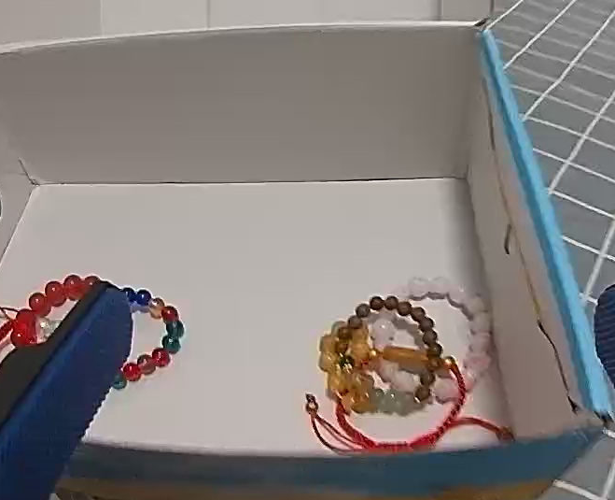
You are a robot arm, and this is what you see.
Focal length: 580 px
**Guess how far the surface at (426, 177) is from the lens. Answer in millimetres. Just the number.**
390

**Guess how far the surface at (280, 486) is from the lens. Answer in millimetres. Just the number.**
205

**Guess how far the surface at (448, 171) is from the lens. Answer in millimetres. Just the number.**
384

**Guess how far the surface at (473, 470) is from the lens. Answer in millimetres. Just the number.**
185

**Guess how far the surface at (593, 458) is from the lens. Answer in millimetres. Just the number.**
255

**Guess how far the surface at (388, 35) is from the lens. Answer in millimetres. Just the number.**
307

